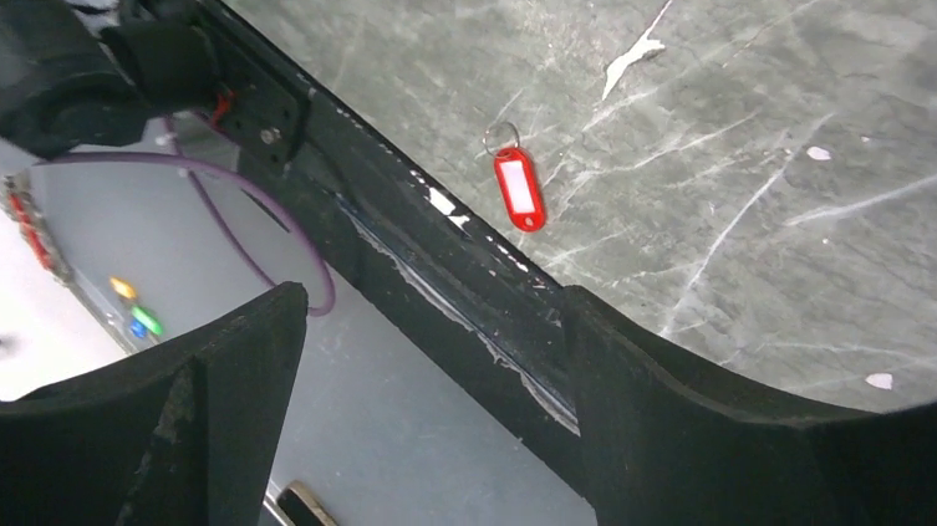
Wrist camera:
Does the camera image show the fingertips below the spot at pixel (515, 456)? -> Nope.
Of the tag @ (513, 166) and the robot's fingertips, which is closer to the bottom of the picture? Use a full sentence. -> The robot's fingertips are nearer the bottom of the picture than the tag @ (513, 166).
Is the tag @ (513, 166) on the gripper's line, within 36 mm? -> nope
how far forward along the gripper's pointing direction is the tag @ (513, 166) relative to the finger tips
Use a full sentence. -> Counting only the direction the gripper points, the tag @ (513, 166) is ahead of the jaw tips by 12.9 cm.
